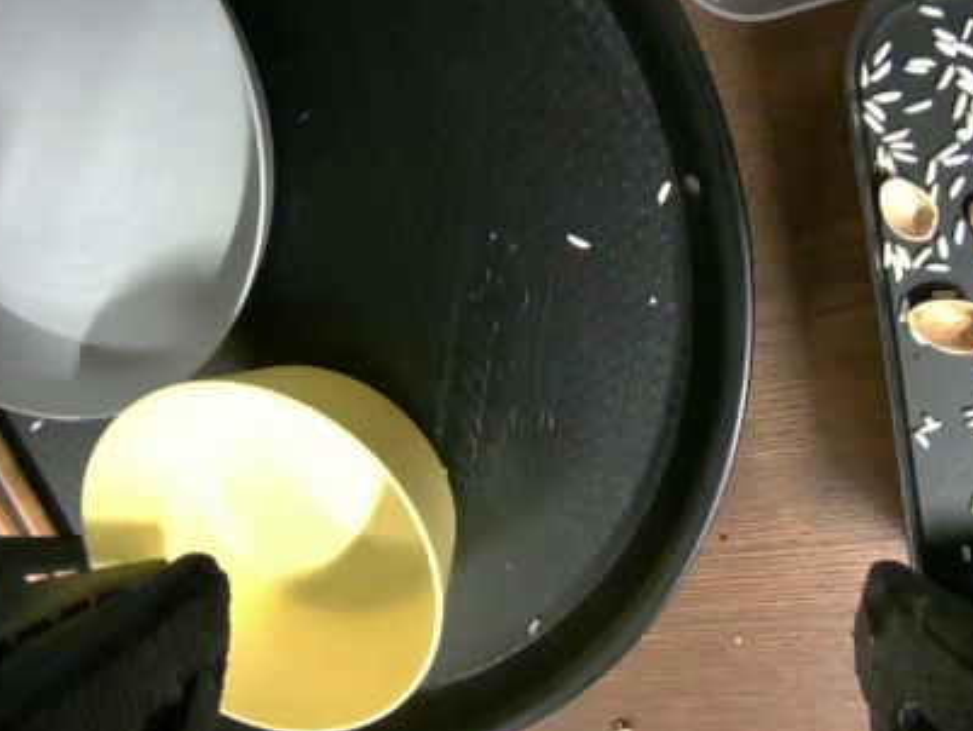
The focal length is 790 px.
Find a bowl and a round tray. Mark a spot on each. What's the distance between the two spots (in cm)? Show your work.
Bowl: at (262, 468), depth ≈ 27.4 cm
Round tray: at (487, 81), depth ≈ 22.2 cm
Offset in the image plane ≈ 14.5 cm
Depth offset = 27.4 - 22.2 = 5.2 cm
Straight-line distance = sqrt(offset in the image plane^2 + depth offset^2) = sqrt(14.5^2 + 5.2^2) = 15.4 cm
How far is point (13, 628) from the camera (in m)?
0.19
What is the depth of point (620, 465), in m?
0.25
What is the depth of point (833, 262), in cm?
21.9
